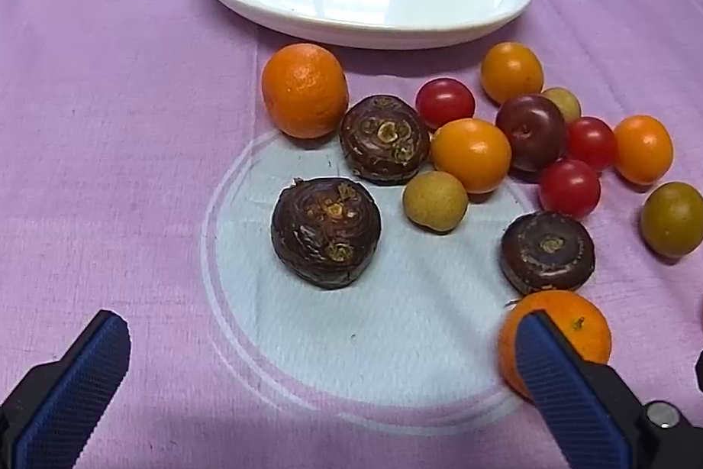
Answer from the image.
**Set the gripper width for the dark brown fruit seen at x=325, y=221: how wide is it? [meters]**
0.042 m

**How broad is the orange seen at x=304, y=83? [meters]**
0.039 m

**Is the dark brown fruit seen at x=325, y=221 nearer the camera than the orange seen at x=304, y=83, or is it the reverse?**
The dark brown fruit

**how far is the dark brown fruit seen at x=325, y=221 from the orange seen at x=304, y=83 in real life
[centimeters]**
6.7 cm

